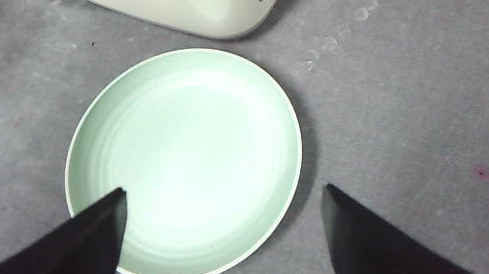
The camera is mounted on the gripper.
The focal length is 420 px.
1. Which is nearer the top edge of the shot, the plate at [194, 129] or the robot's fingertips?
The plate at [194, 129] is closer to the top edge than the robot's fingertips.
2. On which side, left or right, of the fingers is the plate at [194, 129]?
Hmm, left.
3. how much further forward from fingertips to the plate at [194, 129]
23.6 cm ahead.
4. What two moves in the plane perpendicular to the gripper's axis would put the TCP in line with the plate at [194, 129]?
It's 2.7 cm left and 9.0 cm down in the gripper's frame.
